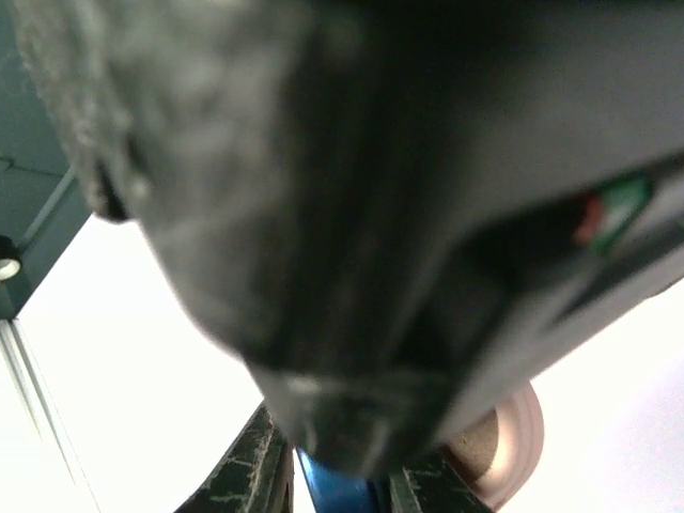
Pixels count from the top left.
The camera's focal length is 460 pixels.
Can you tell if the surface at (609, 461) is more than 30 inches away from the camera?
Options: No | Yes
No
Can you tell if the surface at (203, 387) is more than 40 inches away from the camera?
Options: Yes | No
No
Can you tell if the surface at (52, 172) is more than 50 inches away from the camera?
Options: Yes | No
Yes
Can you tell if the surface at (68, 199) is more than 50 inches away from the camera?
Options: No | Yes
Yes
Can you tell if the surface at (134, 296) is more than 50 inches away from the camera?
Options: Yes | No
No
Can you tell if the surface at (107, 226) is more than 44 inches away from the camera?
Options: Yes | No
No
